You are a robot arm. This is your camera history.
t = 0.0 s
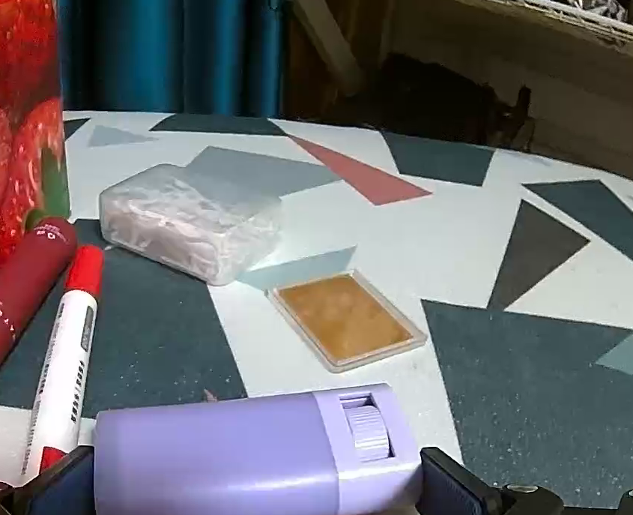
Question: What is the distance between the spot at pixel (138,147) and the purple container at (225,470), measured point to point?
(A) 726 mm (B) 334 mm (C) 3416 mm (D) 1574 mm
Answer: B

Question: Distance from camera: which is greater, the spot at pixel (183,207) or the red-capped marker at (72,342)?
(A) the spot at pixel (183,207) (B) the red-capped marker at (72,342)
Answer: A

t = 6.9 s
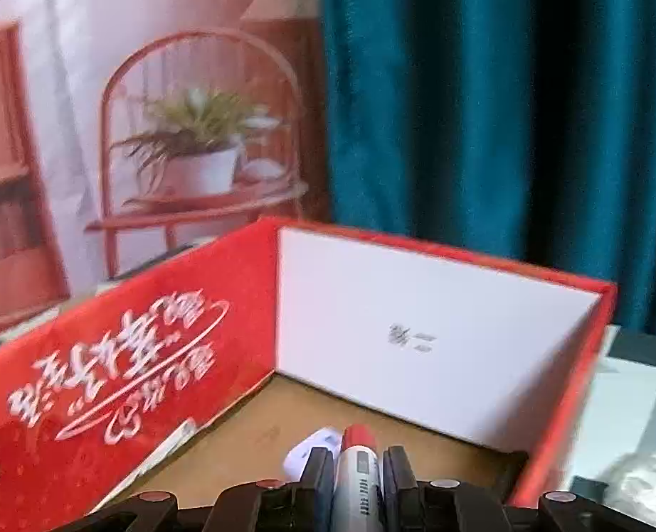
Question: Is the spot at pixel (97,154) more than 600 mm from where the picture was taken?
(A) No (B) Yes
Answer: B

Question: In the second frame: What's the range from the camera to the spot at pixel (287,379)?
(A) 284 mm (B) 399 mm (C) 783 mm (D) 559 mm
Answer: B

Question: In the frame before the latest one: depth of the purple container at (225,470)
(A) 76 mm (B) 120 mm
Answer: B

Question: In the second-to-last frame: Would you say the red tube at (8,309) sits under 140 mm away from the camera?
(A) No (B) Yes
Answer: A

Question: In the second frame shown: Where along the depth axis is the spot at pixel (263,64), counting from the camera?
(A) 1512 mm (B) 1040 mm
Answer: B

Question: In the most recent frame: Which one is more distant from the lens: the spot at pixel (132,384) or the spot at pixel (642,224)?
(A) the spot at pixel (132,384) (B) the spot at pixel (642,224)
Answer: B

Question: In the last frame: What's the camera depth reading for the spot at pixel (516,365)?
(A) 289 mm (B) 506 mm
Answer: A

